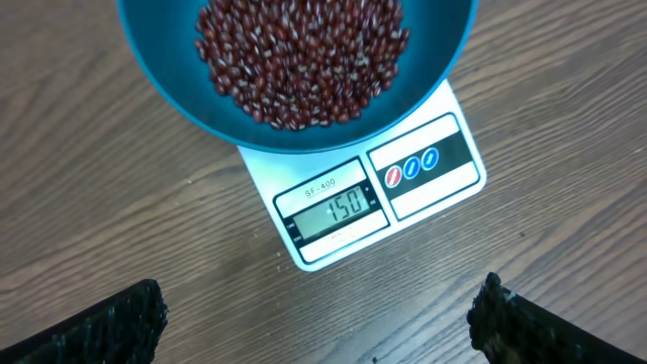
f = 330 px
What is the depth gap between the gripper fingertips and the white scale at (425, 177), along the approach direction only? 14.3 cm.
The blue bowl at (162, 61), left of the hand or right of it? Left.
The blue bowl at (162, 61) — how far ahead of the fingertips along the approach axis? 10.7 cm.
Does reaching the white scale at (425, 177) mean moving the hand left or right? Right.
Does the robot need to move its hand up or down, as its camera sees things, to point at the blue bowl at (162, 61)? Up.
